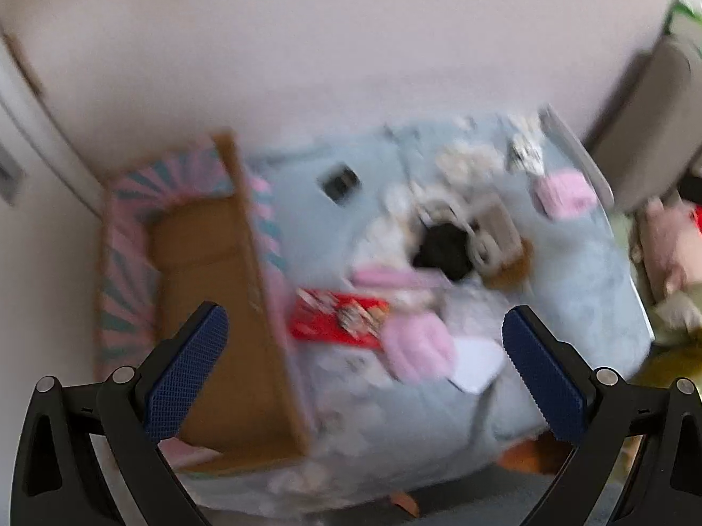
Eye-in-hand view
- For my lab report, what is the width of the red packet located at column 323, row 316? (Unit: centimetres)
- 4.9 centimetres
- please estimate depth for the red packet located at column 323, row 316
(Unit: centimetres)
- 30.7 centimetres
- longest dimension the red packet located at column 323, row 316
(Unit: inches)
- 3.4 inches
